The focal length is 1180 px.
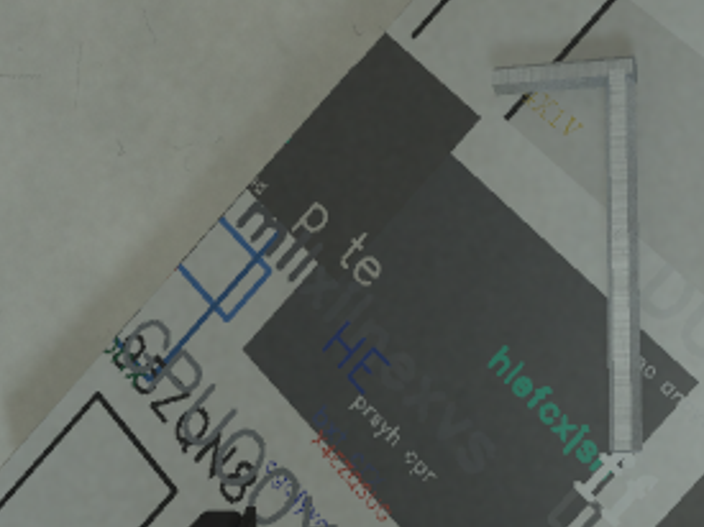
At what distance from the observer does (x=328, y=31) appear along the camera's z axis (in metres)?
0.314

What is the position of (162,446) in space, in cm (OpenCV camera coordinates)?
(-4.4, 4.2, 28.7)

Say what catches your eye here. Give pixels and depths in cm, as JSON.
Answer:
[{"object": "hex key", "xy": [618, 218], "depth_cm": 24.4}, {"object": "book", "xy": [480, 349], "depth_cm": 25.8}]

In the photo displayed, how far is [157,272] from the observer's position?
32.3cm

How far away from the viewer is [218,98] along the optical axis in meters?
0.324

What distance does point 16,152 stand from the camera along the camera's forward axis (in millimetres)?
349

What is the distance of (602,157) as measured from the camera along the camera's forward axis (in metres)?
0.253

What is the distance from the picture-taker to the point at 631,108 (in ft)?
0.813

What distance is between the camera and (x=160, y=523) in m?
0.284

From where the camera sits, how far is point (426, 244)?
267 millimetres
